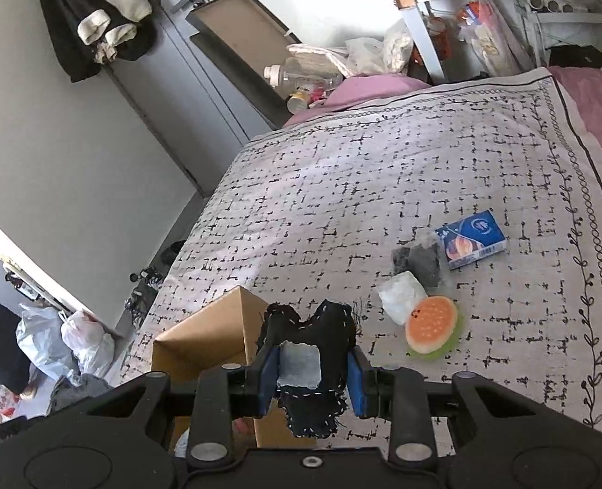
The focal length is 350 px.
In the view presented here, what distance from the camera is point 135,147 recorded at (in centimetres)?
155.6

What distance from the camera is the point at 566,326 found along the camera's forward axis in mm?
250

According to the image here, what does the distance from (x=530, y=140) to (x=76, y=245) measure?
5.100 feet

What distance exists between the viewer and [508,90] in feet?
1.72

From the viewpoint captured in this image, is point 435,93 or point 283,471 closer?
point 283,471

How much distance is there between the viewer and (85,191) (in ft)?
4.31

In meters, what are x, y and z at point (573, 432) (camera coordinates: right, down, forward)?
(0.055, 0.037, 0.047)

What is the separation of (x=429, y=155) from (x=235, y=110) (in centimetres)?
114.3

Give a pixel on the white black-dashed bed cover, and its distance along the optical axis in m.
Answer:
[302, 193], 0.609 m

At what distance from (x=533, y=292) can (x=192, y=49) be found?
1.44 meters

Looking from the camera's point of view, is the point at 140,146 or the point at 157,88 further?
the point at 140,146

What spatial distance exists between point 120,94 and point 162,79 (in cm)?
27.5

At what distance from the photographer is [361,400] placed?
92 mm

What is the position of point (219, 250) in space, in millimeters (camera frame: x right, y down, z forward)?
(-147, 10, 618)

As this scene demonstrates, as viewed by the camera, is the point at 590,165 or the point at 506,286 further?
the point at 590,165

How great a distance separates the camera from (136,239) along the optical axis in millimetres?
1538

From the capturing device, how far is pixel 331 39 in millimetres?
1078

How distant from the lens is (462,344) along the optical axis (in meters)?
0.29
